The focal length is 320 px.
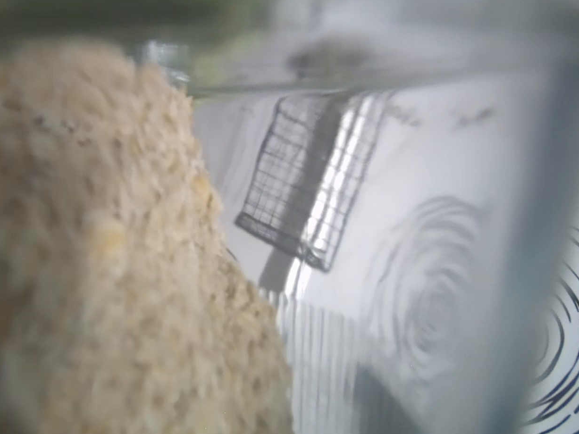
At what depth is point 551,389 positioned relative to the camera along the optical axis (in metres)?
0.48

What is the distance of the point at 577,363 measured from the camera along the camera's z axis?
484mm

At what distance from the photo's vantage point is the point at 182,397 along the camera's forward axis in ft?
0.22

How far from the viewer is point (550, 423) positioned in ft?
1.56

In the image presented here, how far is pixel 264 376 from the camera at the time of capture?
0.244 feet

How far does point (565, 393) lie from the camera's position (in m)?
0.48

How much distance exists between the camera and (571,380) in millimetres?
482
